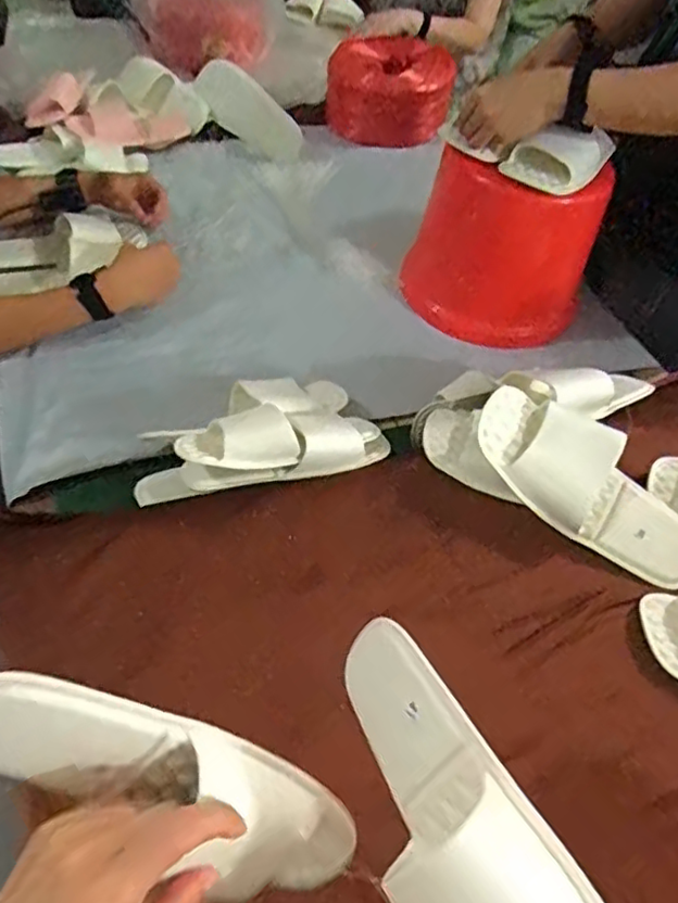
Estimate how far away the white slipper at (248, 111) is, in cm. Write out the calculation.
Edge pixels: (202, 69), (294, 160)
Physical span across the view ≈ 26.5 cm
Span in pixels = √((294 - 202)² + (160 - 69)²) = 129 px
Focal length ≈ 680 px
Depth = focal length × physical span / span in pixels = 680 × 26.5 / 129 = 139.7 cm
